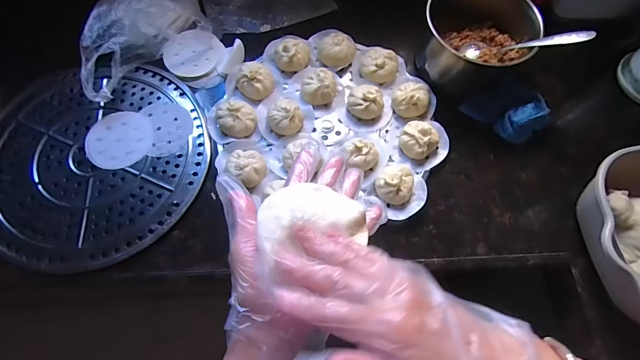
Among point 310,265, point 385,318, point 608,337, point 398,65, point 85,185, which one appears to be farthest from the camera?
point 398,65

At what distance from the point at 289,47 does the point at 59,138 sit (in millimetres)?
398

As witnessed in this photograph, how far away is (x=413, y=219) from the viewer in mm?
498

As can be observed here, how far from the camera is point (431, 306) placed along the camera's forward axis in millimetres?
202

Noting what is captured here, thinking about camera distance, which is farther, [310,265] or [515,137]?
[515,137]

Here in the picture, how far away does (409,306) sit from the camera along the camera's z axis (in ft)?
0.643

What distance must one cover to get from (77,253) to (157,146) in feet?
0.617

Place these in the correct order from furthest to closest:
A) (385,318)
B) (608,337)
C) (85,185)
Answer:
(85,185)
(608,337)
(385,318)

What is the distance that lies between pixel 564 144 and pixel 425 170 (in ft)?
0.824

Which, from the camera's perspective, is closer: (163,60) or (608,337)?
(608,337)

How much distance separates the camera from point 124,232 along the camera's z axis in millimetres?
482

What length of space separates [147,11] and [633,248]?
30.07 inches

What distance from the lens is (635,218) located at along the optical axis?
1.434ft

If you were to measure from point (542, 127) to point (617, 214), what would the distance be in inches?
7.04

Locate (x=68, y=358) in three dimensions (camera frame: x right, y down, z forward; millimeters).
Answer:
(-1209, 860, 1600)

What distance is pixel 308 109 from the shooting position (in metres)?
0.555

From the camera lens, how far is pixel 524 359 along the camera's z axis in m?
0.194

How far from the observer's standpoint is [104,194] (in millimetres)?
501

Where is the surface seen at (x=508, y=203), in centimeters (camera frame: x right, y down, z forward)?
(29.0, 3.6, 51.3)

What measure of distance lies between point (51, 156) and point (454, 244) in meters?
0.633

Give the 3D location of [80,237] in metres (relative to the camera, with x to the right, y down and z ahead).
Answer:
(-0.342, 0.082, 0.476)

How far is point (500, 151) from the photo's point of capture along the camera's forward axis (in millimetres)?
548

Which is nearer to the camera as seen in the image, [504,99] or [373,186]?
[373,186]
